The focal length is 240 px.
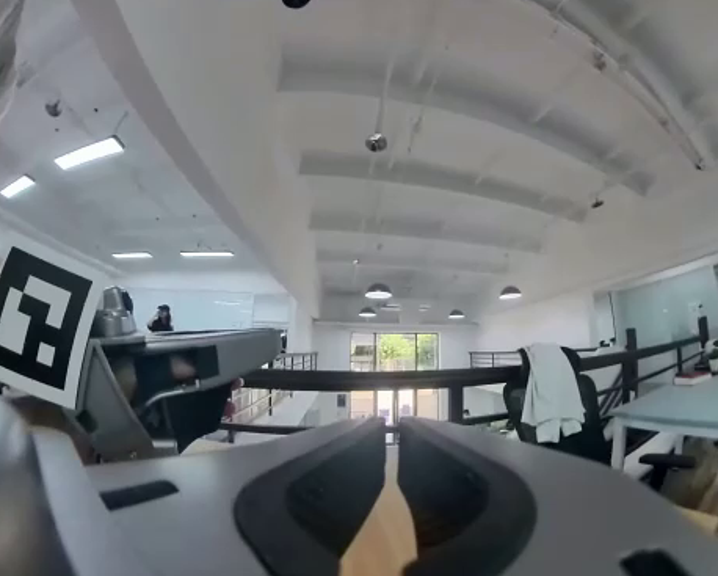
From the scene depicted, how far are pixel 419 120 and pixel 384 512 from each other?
2709 mm

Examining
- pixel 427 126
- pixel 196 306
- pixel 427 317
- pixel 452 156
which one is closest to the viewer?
pixel 427 126

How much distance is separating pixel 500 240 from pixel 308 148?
14.487 ft

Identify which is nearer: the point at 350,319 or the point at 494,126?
the point at 494,126

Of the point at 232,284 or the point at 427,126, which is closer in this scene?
the point at 427,126

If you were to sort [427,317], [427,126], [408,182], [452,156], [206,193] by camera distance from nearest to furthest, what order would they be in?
1. [206,193]
2. [427,126]
3. [452,156]
4. [408,182]
5. [427,317]

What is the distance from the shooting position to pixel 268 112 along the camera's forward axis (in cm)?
202.6

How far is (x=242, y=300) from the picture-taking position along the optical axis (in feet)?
17.830

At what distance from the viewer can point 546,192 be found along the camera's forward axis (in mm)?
3255

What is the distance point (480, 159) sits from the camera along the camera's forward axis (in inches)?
114.75

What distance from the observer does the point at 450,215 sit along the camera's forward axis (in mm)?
4430

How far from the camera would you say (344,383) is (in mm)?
921

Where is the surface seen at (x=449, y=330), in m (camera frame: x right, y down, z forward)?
(2.631, 1.232, 6.491)

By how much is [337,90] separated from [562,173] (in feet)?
11.183

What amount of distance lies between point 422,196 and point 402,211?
0.592 m

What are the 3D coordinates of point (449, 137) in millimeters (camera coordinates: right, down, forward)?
(1110, -1963, 2640)

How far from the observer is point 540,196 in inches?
135.37

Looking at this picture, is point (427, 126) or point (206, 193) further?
point (427, 126)

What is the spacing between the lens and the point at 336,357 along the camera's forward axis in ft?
21.559

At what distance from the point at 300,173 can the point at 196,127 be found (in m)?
2.382

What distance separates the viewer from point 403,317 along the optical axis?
21.547 feet

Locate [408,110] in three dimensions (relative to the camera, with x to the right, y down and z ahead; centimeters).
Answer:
(51.4, -203.8, 233.1)

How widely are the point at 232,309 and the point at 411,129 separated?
5189 millimetres
